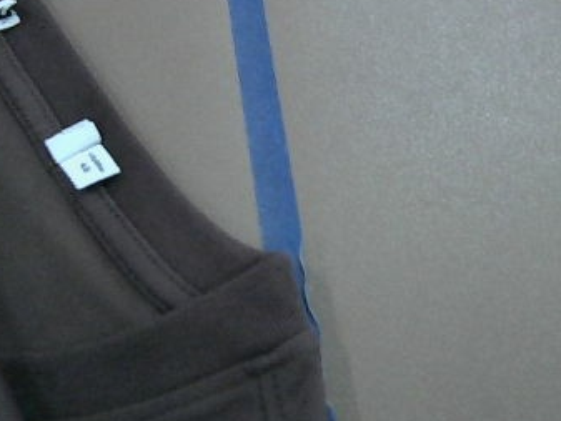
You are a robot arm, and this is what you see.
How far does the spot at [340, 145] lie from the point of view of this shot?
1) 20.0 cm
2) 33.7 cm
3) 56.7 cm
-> 1
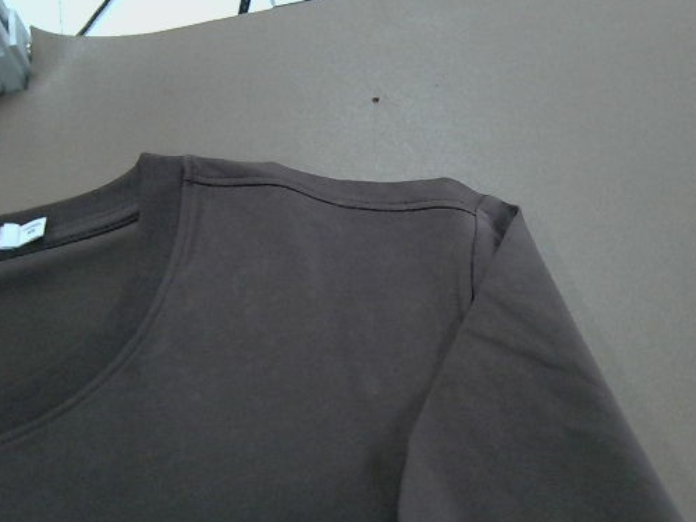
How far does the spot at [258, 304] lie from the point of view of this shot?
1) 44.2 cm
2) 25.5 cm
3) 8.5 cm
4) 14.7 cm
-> 2
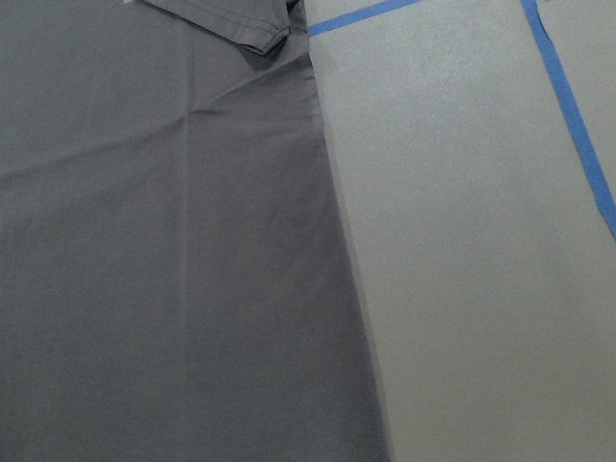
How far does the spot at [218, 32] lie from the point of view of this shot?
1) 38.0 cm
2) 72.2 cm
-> 1
